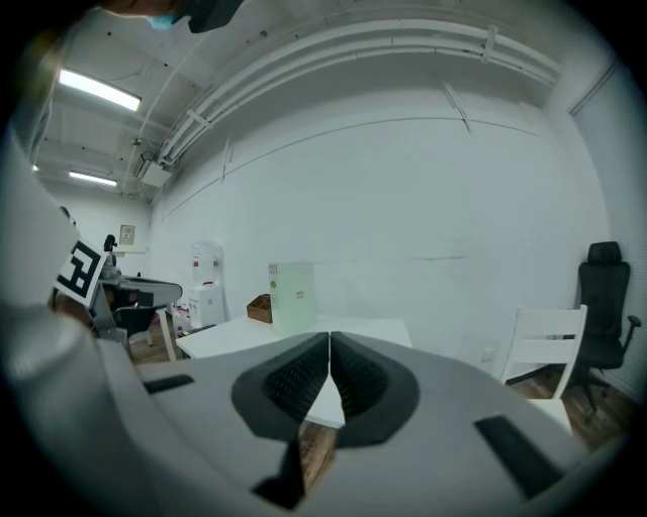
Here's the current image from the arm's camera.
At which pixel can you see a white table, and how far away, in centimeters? <369, 328>, 66.6 centimeters
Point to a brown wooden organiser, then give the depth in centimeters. <260, 305>, 80.7 centimeters
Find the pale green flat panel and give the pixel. <292, 297>
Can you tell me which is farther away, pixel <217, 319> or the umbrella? not in this picture
